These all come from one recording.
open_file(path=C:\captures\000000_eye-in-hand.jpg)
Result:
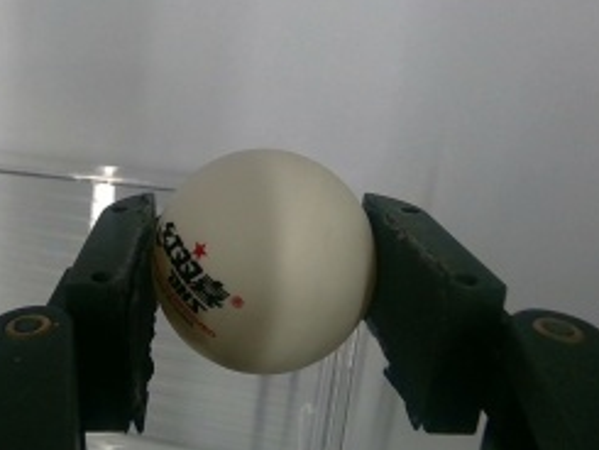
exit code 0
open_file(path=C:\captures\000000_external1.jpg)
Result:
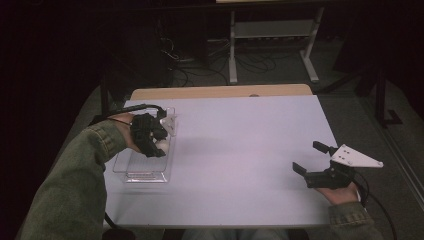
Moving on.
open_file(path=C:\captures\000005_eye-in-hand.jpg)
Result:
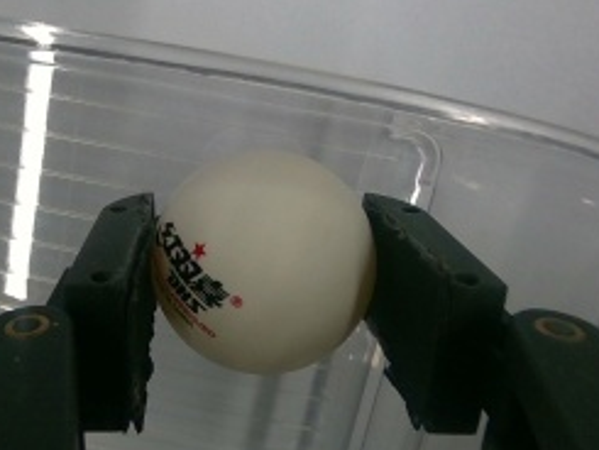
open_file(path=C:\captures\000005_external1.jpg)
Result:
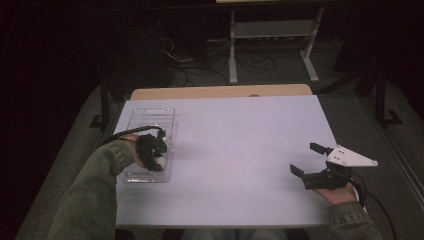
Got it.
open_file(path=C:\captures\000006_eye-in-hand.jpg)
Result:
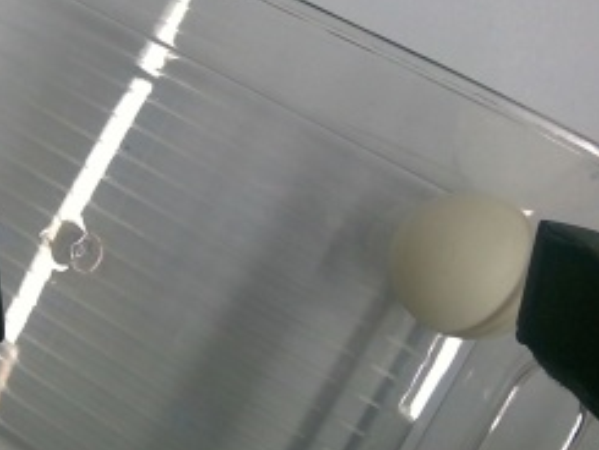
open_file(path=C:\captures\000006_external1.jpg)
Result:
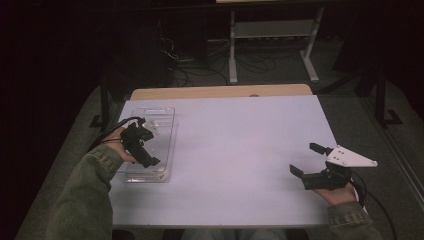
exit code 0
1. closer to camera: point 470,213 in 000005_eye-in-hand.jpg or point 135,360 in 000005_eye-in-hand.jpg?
Point 135,360 in 000005_eye-in-hand.jpg is closer to the camera.
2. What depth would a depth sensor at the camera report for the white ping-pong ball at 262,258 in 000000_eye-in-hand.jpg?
0.071 m, roughly.
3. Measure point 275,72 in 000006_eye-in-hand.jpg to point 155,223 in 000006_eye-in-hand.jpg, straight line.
Roughly 0.066 m in a straight line.
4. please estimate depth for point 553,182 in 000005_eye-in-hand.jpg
Somewhere near 0.154 m.
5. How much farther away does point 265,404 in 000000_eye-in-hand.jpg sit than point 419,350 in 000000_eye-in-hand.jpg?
Approximately 0.208 m.
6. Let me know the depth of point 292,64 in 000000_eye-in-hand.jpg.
Depth: 0.243 m.
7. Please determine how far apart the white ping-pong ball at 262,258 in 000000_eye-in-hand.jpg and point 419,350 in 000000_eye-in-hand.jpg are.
Best guess: 0.023 m.
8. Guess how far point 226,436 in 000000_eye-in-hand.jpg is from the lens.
Roughly 0.285 m.
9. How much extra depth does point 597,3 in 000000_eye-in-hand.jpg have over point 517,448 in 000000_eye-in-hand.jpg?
0.174 m farther.
